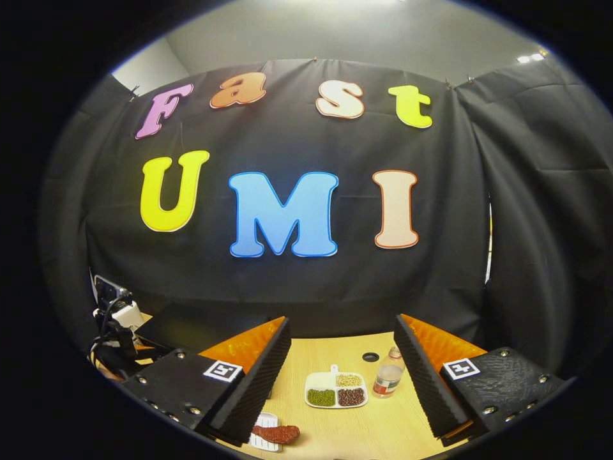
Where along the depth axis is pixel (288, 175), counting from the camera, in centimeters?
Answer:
Depth: 62.3 centimeters.
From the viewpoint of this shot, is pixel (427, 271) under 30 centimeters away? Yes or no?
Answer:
No.
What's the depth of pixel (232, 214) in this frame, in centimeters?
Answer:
Approximately 62.4 centimeters.
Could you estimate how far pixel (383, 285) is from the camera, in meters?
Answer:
It's 0.644 meters away.
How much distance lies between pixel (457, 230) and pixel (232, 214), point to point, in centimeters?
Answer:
My estimate is 80.1 centimeters.
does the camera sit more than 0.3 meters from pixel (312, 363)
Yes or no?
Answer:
Yes.
